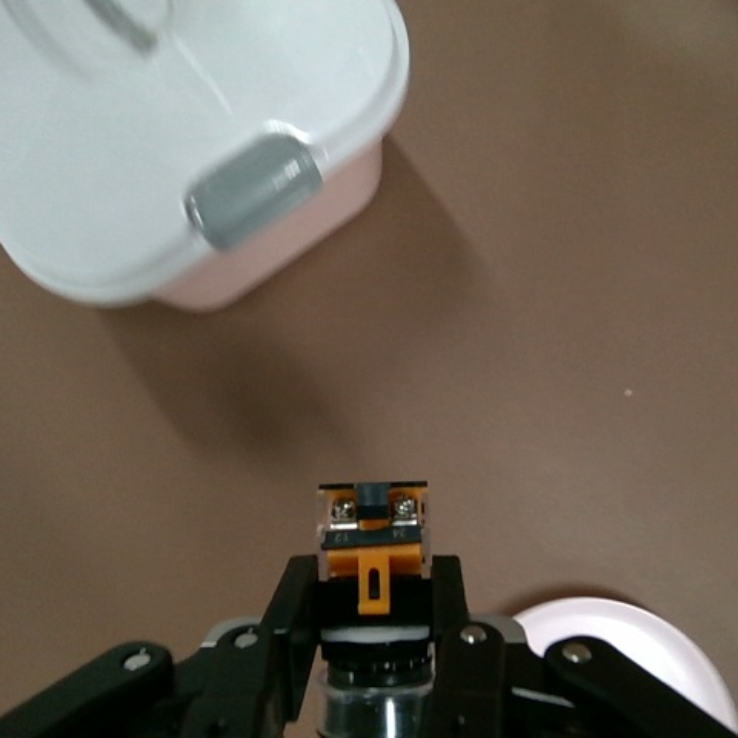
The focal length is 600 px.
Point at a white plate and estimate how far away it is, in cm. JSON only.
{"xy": [640, 634], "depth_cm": 39.3}
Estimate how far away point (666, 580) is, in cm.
40.7
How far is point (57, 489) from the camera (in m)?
0.428
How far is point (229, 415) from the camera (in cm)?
43.1
